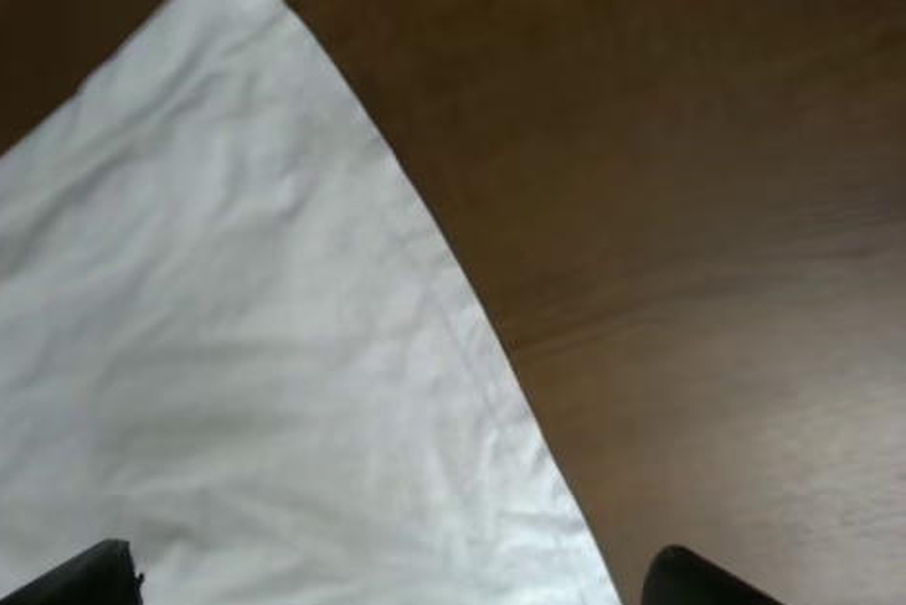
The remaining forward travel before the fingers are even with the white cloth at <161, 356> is 10.3 inches.
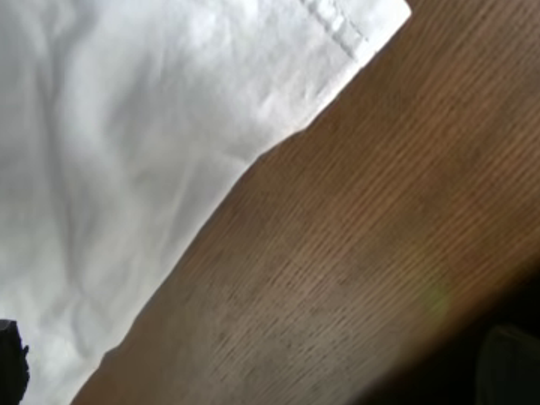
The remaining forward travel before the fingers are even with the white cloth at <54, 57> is 3.1 inches.
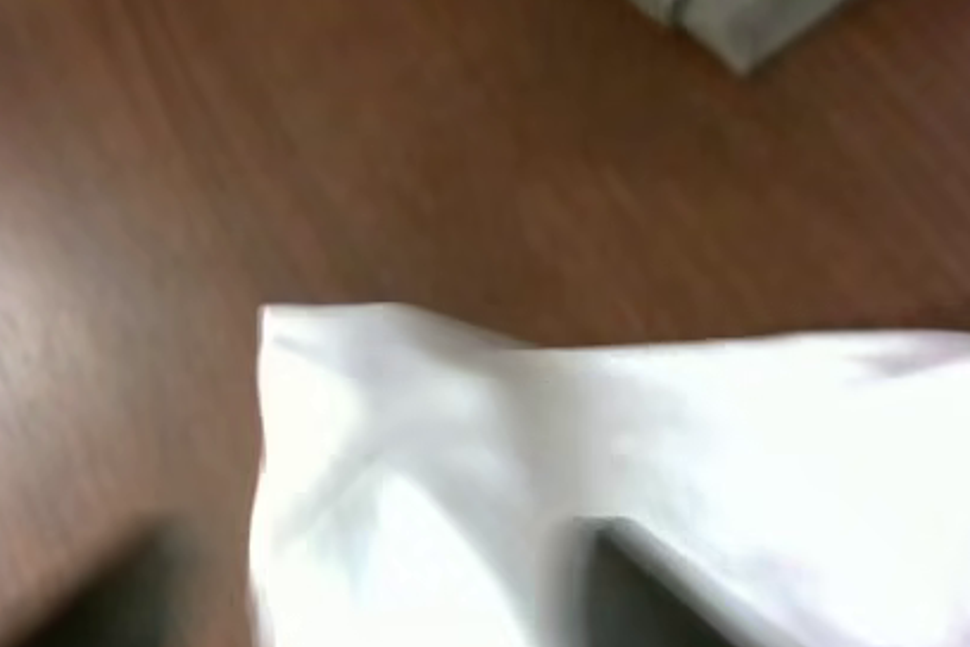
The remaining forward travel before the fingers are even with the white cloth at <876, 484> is 3.2 inches.
